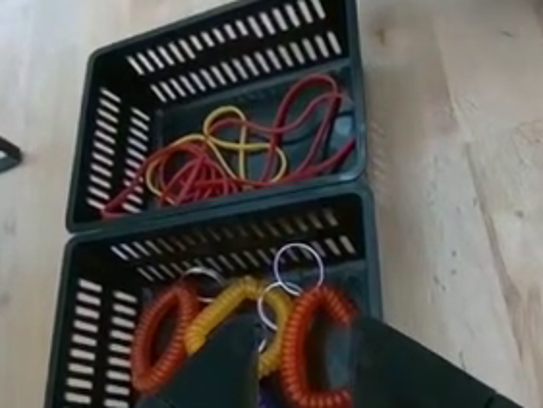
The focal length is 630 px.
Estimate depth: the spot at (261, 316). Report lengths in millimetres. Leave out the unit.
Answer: 296
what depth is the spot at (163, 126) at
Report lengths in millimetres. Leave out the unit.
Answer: 381
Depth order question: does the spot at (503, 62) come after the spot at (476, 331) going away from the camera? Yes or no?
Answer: yes
